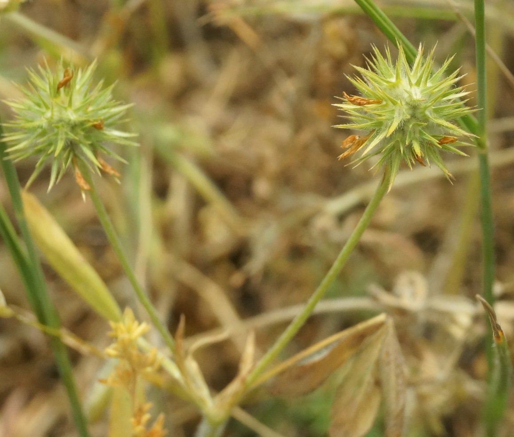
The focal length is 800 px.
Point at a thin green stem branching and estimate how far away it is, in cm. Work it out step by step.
Pixel: (323, 283)
Endpoints: (249, 385), (390, 170)
Apparent size = √((390 − 249)² + (385 − 170)²) = 257 px
Real size ≈ 2.6 cm
Depth = focal length × real size / apparent size = 800 × 2.6 / 257 = 8.1 cm
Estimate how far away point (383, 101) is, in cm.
7.2
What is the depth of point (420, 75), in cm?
7.3
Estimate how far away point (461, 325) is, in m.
0.118
